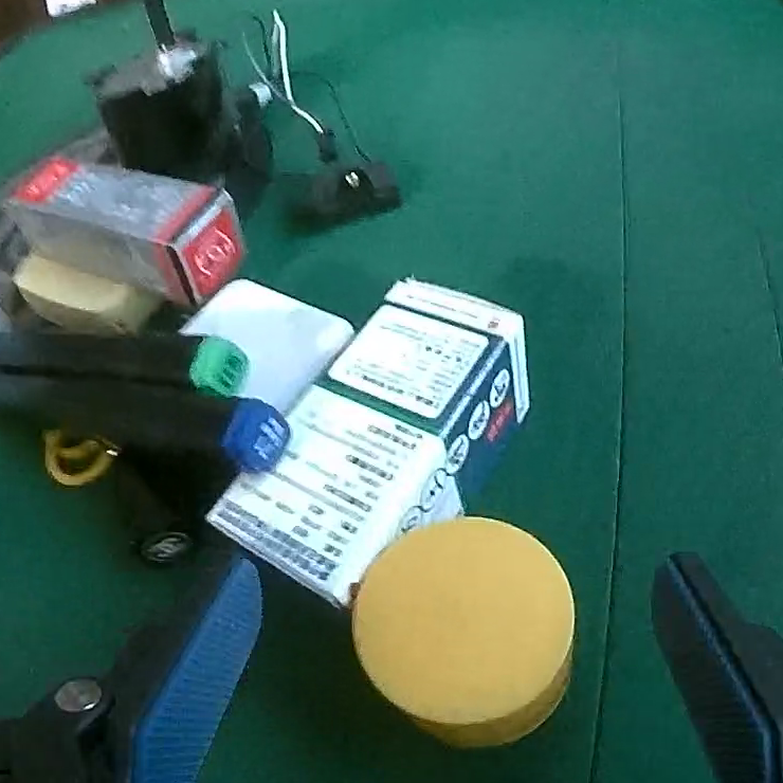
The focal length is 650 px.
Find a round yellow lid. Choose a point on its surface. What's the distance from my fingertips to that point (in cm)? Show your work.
Where the fingertips would meet: at (459, 579), depth ≈ 12.9 cm
Round yellow lid: at (465, 611), depth ≈ 10.9 cm
Ahead = object depth - fingertip depth = 10.9 - 12.9 = -2.0 cm
Right of the fingertips ≈ 0.1 cm
Down from the fingertips ≈ 0.0 cm
Distance = √(ahead² + right² + down²) = √((-2.0)² + 0.1² + 0.0²) = 2.0 cm
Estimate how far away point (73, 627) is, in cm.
14.6
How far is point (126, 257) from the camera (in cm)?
18.5
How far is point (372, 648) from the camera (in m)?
0.107
